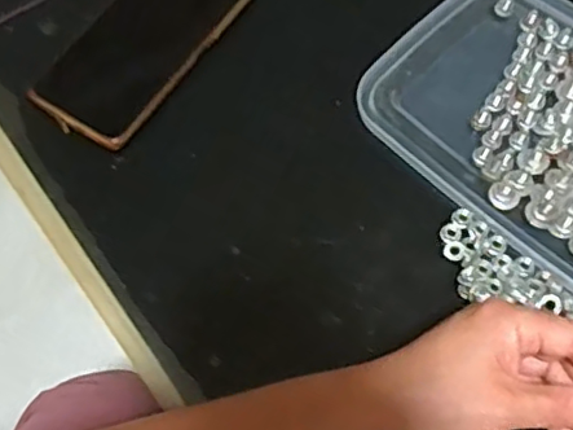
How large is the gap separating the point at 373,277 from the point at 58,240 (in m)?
0.185

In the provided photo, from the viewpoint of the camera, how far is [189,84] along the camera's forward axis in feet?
1.551

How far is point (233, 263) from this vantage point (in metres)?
0.416

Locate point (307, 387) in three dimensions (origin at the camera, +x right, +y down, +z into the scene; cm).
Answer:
(1.0, 8.3, 34.1)

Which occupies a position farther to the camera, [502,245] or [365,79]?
[365,79]

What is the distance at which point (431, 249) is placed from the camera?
0.429 metres

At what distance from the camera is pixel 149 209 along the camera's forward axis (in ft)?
1.421

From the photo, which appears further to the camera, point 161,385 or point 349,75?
point 349,75

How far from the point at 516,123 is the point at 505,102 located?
1.6 cm

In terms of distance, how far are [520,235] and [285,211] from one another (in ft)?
0.451

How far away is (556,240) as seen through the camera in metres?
0.428

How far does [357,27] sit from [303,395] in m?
0.262

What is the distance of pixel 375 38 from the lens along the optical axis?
489 millimetres

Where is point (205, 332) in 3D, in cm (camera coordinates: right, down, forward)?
(-4.6, 6.7, 40.1)

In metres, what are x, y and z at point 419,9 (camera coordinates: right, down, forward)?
(0.089, -0.138, 0.507)

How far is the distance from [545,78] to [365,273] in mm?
177

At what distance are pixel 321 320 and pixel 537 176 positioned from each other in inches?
6.18

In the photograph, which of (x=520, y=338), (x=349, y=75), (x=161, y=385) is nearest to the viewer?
(x=520, y=338)

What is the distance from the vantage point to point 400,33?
496 millimetres

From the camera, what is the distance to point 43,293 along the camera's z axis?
0.840 meters

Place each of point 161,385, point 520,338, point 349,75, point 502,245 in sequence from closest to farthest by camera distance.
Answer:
point 520,338 < point 161,385 < point 502,245 < point 349,75

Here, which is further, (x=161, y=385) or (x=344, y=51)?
(x=344, y=51)

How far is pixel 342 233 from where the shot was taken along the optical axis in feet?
1.414
